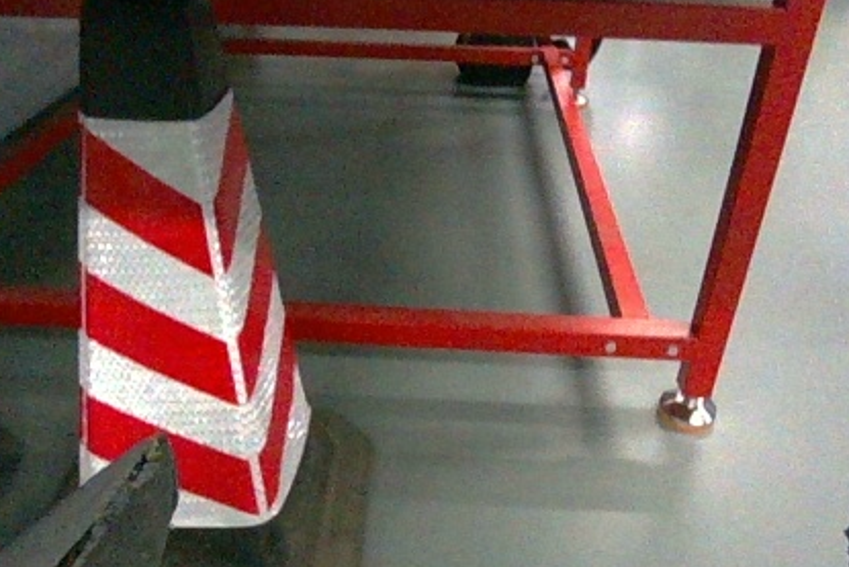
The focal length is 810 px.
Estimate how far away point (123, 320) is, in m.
0.739
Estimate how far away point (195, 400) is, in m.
0.771
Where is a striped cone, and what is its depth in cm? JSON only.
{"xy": [187, 351], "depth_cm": 75.0}
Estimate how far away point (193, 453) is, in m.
0.796
